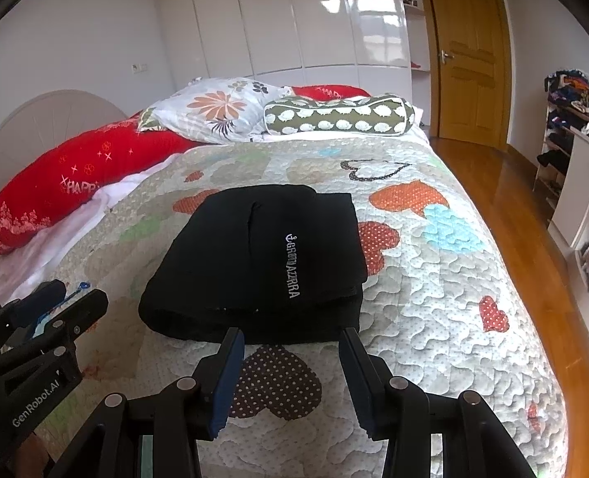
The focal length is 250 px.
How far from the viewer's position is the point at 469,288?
0.210 metres

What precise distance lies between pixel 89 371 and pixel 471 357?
369 mm

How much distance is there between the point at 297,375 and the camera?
0.564 ft

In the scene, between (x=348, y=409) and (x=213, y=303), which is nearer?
(x=348, y=409)

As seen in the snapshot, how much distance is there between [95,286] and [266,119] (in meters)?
0.610

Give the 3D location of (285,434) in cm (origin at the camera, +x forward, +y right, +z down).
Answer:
(13.4, -0.5, 13.0)

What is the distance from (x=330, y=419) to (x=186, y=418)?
0.123 meters

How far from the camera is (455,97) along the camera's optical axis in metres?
1.976

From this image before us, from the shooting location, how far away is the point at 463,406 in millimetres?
54

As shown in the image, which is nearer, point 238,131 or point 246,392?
point 246,392

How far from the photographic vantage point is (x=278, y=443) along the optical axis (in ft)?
0.423

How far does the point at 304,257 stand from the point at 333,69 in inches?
82.38

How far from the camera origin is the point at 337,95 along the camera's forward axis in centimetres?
107.3

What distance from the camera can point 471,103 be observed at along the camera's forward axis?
6.379 ft

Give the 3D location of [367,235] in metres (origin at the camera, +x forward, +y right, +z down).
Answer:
(0.284, 0.083, -0.005)

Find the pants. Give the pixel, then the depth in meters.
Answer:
[256, 266], 0.212 meters

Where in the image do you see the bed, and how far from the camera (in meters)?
(449, 307), 0.197 meters

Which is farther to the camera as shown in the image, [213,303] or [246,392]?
[213,303]

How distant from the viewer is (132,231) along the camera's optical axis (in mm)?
402
